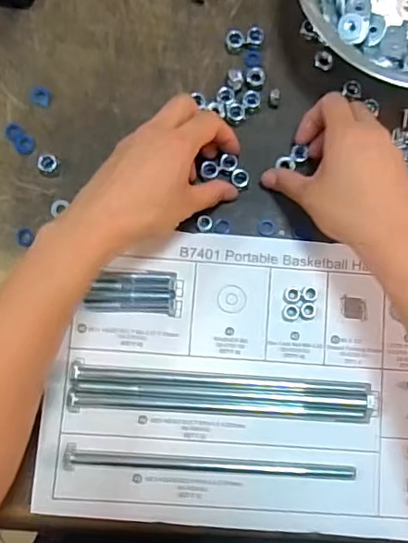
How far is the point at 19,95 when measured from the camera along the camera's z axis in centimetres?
47.1

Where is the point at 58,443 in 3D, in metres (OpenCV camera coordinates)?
(-0.109, 0.132, 0.406)

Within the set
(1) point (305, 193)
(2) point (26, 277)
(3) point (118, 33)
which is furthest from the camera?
(3) point (118, 33)

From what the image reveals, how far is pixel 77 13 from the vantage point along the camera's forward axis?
0.48m

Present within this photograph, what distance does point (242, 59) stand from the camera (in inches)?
18.50

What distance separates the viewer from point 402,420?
39.7cm

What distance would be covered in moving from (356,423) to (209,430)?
115 millimetres

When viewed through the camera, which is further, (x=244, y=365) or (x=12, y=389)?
(x=244, y=365)

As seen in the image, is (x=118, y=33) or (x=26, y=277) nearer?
(x=26, y=277)

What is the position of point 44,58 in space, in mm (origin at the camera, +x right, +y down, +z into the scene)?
(-131, -176, 476)

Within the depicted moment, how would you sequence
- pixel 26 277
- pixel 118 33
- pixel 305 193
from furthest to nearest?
pixel 118 33 > pixel 305 193 > pixel 26 277

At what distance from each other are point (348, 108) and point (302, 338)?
178mm

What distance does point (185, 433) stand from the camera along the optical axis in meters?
0.40

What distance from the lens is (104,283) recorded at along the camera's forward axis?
42.5cm

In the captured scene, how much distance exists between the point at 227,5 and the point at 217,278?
0.24m

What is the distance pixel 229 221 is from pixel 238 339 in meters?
0.10

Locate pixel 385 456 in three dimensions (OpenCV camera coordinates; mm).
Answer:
(141, 145, 393)

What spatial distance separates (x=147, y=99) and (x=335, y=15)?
171 millimetres

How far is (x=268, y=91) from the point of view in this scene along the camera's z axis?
456 millimetres

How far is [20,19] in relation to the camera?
1.589ft

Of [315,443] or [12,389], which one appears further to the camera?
[315,443]

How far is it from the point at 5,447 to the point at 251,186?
0.27 meters

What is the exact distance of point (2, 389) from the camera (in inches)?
13.11
